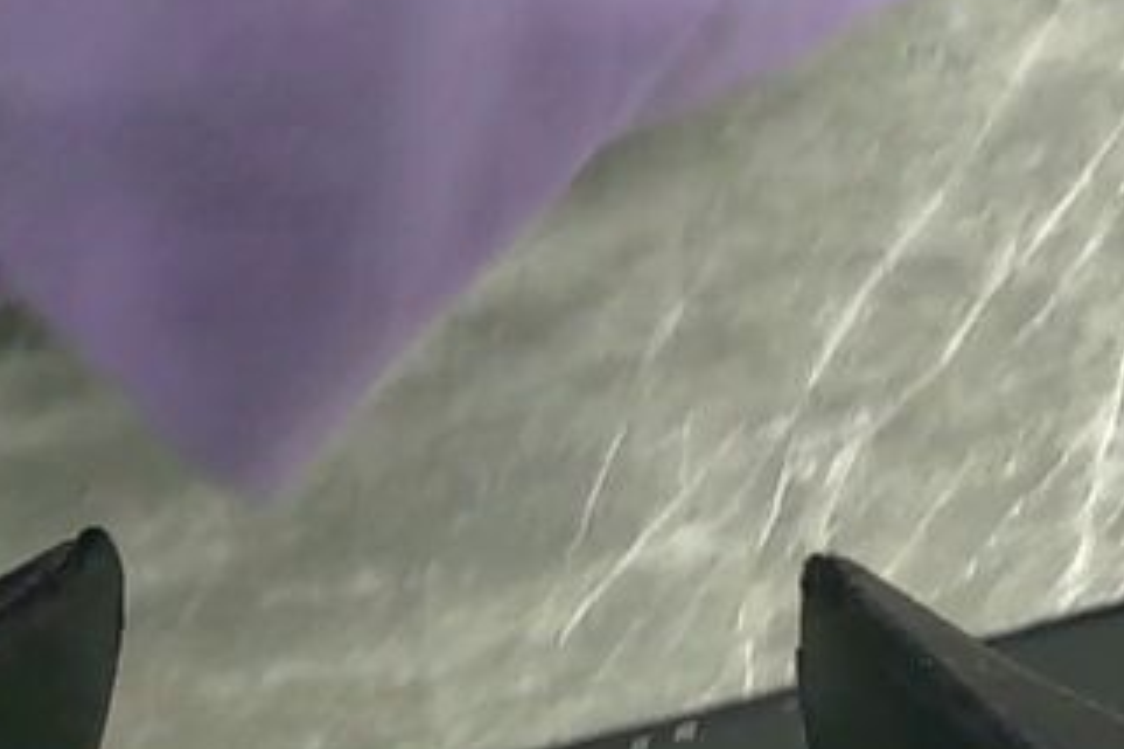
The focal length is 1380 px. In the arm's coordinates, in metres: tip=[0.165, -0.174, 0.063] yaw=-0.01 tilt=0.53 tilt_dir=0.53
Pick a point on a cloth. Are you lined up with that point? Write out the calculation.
Cloth: pixel (316, 54)
Where the gripper would land: (286, 321)
Offset right in the image ≈ -0.005 m, ignoring height (the point only appears right of the landing spot because of the viewpoint)
Offset up in the image ≈ 0.053 m
Image right, in the arm's axes = (cos(yaw), sin(yaw)) = (cos(-0.01), sin(-0.01)) = (1.000, -0.010)
Image up, in the arm's axes = (-sin(yaw), cos(yaw)) = (0.010, 1.000)
Move = offset right × image right + offset up × image up = -0.005 × (1.000, -0.010) + 0.053 × (0.010, 1.000) = (-0.004, 0.053) m
Goal = tip + move = (0.165, -0.174) + (-0.004, 0.053) = (0.161, -0.121) m
Distance to move = √((-0.004)² + 0.053²) = 0.053 m
Lined up (within 0.02 m)? 0.053 ≥ 0.02, so no
